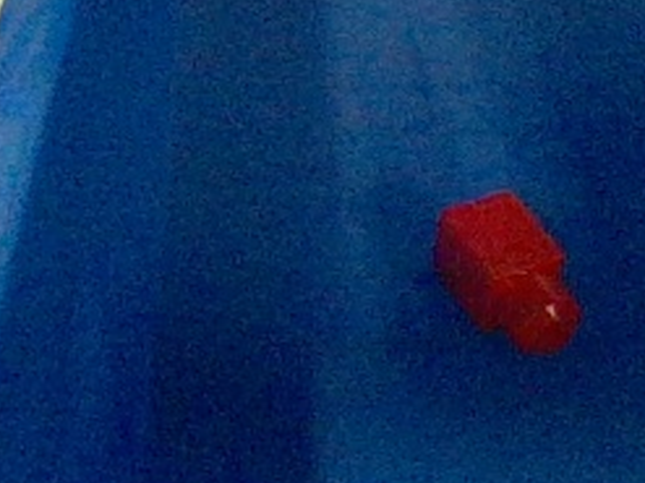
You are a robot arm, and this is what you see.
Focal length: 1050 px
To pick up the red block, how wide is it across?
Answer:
42 millimeters or so.
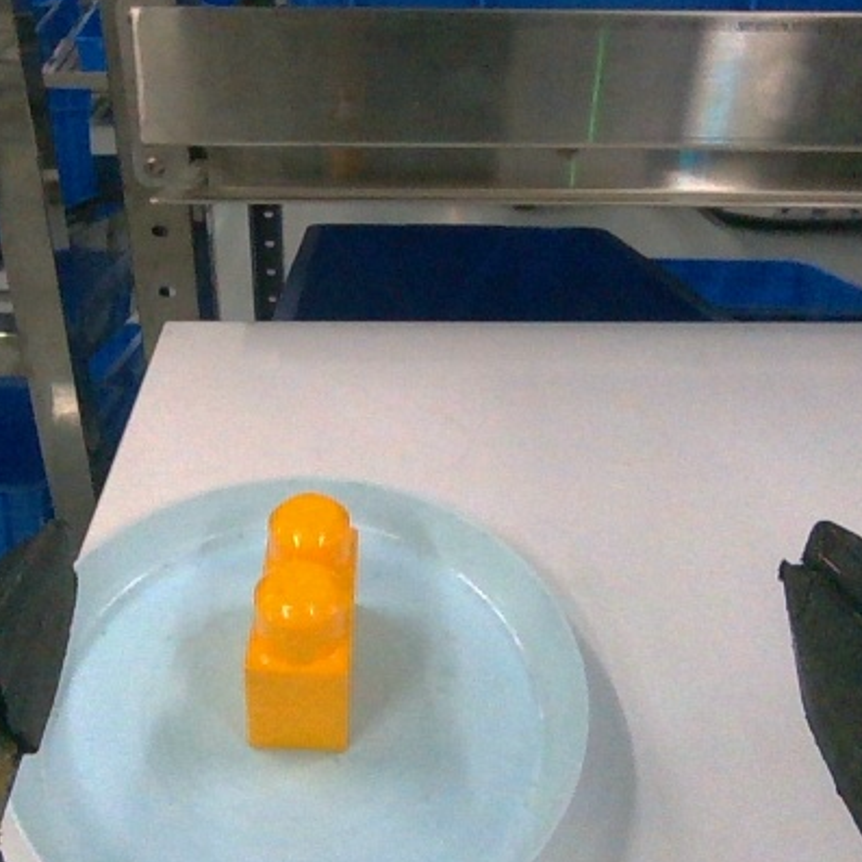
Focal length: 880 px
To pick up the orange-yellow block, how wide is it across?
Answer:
30 millimeters or so.
